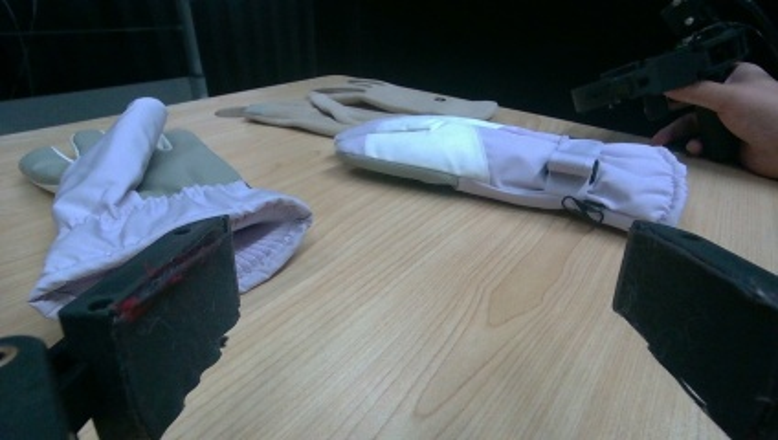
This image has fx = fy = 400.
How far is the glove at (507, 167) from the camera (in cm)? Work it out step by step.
Physical size ≈ 23.5 cm
Opposite edges: (334, 142), (684, 194)
Apparent size = sqrt((684 - 334)^2 + (194 - 142)^2) = 354 px
Distance = focal length * physical size / apparent size = 400 * 23.5 / 354 = 26.6 cm
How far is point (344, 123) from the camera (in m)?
0.410
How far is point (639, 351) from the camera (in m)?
0.171
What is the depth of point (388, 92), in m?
0.499
